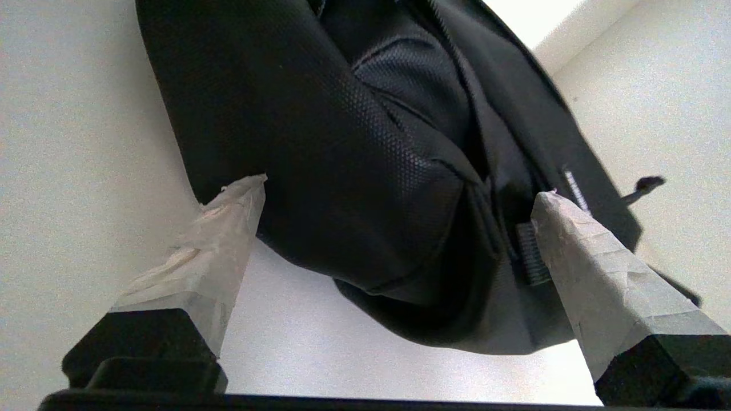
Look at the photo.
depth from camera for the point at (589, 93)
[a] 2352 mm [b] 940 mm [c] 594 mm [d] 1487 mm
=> c
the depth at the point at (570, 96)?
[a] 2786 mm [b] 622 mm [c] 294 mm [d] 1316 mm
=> b
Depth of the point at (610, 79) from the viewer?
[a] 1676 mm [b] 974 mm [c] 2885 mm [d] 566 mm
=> d
